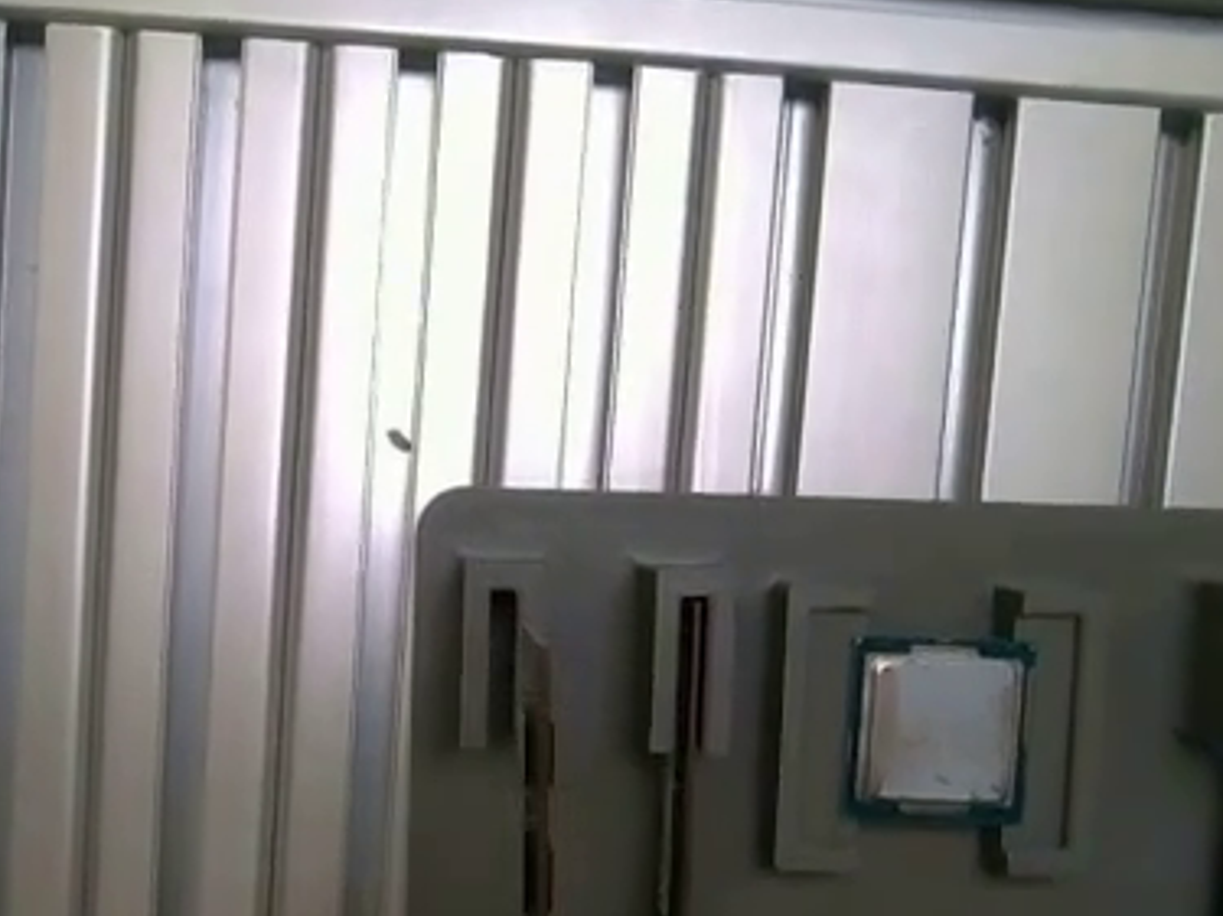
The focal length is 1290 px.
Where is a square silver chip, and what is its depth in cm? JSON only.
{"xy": [940, 705], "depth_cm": 25.3}
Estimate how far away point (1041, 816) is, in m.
0.26
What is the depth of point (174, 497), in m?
0.27
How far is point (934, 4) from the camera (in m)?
0.26
